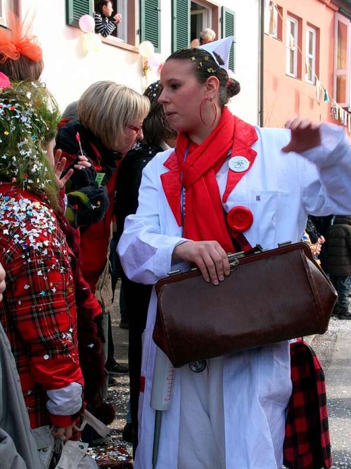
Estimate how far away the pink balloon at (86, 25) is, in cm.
943.8
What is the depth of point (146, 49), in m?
10.898
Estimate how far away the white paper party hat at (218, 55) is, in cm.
258.4
